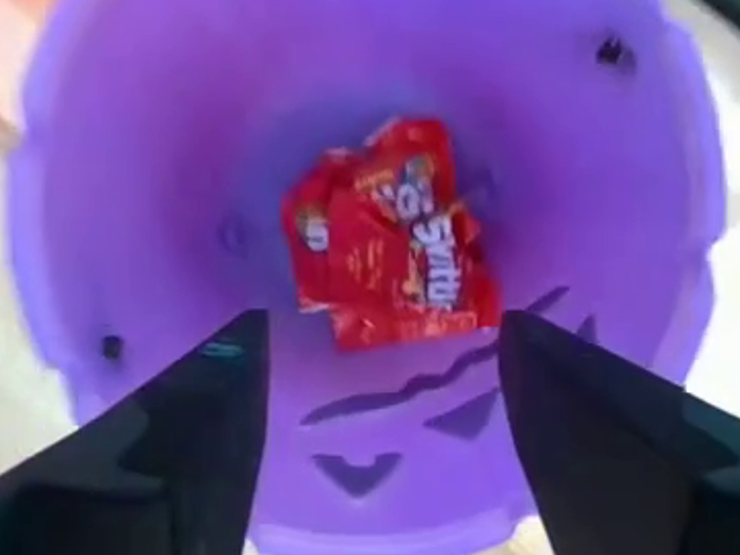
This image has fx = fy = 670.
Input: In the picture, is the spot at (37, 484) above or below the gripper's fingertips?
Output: Below.
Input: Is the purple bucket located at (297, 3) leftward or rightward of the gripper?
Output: Left.
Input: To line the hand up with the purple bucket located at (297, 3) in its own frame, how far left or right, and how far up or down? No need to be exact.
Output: Left by 25 millimeters and up by 48 millimeters.
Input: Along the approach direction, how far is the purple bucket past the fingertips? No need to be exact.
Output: 146 millimeters.
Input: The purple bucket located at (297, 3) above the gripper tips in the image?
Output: Yes.
